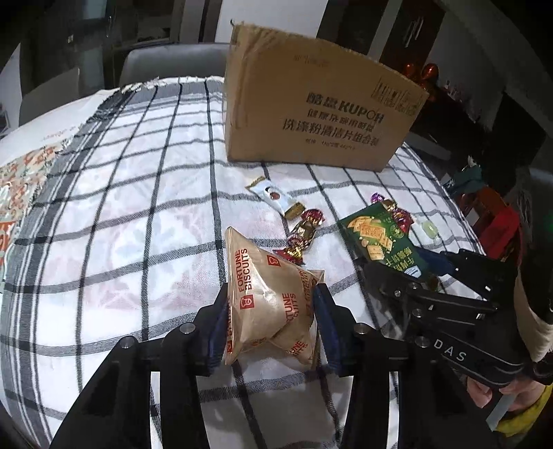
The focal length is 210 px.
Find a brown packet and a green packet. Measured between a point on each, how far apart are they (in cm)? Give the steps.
Brown packet: at (269, 290), depth ≈ 9.0 cm
Green packet: at (375, 236), depth ≈ 16.2 cm
Gap across the image ≈ 8.9 cm
Depth gap = 16.2 − 9.0 = 7.2 cm
Total distance = √(gap across the image² + depth gap²) = √(8.9² + 7.2²) = 11.4 cm
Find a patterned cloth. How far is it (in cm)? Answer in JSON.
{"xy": [120, 248], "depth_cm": 13.9}
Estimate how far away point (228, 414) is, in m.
0.093
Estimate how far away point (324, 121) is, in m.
0.199
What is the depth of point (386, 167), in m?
0.312
